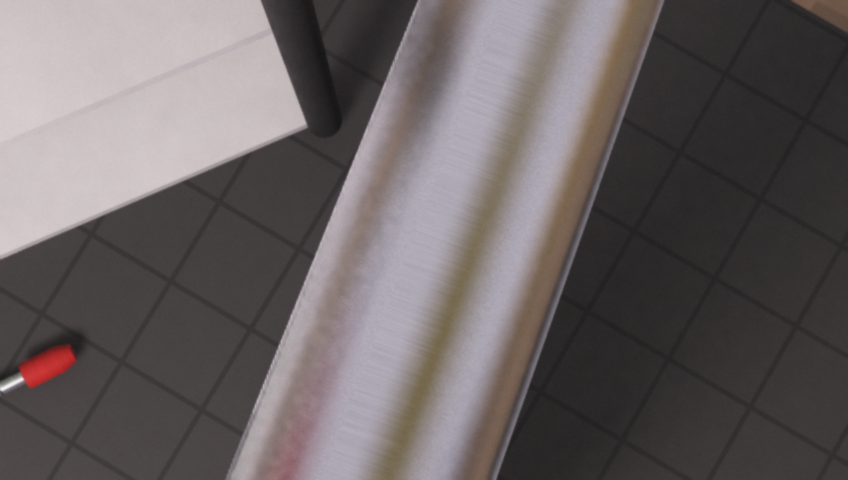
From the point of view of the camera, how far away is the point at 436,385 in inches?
16.76

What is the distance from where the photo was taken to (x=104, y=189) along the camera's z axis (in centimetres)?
79.7

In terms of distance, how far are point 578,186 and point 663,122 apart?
1.189ft

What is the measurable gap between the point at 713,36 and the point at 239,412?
29.5 cm

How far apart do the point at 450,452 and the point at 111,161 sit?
41.5 cm

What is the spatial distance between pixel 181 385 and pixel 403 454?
0.39m

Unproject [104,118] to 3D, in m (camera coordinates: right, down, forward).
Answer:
(-0.154, -0.059, 0.800)

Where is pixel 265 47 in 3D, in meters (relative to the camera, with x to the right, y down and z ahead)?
(-0.077, -0.093, 0.805)

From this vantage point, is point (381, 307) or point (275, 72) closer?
point (381, 307)

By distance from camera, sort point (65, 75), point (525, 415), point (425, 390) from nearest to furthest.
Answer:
point (425, 390) < point (65, 75) < point (525, 415)

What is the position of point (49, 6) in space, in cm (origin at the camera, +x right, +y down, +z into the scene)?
(-13.7, -8.5, 60.6)

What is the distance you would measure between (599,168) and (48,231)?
0.40 metres

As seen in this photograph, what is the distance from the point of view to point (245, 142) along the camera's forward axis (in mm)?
799

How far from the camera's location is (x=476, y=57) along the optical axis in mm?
453

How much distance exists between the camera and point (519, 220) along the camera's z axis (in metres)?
0.44

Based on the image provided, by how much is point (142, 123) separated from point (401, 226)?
0.39 meters

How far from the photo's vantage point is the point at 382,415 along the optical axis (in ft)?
1.38

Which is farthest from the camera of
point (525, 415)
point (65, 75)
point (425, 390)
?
point (525, 415)

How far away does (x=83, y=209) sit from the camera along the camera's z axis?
2.610 feet

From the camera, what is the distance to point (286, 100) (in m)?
0.80

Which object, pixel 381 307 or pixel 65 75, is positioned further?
pixel 65 75

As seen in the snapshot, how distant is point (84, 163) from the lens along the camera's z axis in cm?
79.8
